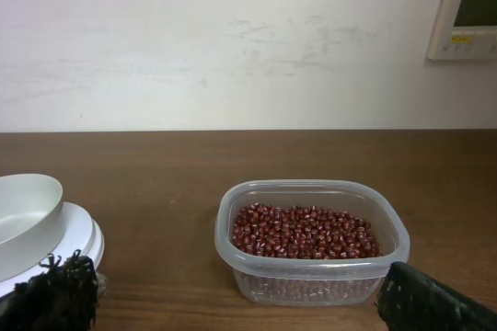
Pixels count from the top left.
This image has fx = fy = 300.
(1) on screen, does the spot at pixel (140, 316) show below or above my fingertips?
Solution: Below.
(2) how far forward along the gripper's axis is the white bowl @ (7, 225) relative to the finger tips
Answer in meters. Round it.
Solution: 0.18 meters.
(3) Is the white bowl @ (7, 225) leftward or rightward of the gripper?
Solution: Left.
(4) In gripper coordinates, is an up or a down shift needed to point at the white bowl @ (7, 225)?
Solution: Down.
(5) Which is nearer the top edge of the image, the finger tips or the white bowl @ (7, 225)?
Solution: The white bowl @ (7, 225).
